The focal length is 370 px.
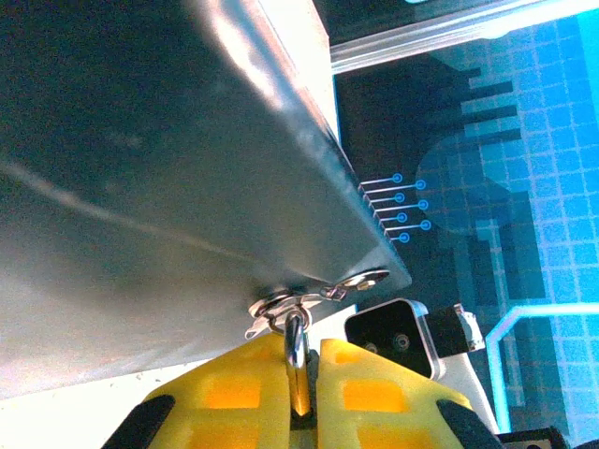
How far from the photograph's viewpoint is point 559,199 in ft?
1.90

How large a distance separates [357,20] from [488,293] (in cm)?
51.7

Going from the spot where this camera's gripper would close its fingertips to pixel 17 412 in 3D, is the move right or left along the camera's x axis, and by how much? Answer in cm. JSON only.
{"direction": "left", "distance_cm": 8.7}

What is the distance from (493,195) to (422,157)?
0.447 feet

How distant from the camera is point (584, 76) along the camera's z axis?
589 mm

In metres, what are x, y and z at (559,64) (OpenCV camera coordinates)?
(0.435, -0.268, 0.603)

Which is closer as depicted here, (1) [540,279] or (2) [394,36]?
(1) [540,279]

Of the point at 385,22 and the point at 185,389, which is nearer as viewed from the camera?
the point at 185,389

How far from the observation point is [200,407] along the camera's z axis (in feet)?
0.20

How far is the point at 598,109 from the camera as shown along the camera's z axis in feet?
1.89

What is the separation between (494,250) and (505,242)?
2.1 cm

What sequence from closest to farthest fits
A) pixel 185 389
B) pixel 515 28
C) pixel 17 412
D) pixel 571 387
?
1. pixel 185 389
2. pixel 17 412
3. pixel 571 387
4. pixel 515 28

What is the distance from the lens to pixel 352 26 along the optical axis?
649 millimetres

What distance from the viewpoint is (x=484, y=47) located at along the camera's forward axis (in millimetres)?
646

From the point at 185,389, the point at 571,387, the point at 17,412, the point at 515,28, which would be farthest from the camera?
the point at 515,28

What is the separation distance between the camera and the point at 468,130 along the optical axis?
0.64m

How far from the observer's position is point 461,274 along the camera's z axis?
2.016ft

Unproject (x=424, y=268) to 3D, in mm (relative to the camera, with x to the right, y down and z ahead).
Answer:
(218, 79, 636)

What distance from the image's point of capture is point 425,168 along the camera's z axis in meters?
0.66

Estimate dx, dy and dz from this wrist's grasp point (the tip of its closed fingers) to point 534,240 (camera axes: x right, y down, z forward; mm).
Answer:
(379, -7, 491)

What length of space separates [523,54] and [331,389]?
0.75 meters

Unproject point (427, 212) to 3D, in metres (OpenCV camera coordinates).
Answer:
(0.226, -0.020, 0.645)

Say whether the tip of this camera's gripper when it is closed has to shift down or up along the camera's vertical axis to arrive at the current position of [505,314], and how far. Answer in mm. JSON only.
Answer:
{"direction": "down", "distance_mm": 113}

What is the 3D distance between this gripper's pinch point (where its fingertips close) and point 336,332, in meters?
0.40

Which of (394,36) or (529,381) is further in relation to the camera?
(394,36)

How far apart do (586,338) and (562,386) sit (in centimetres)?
8.2

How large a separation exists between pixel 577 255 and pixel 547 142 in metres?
0.19
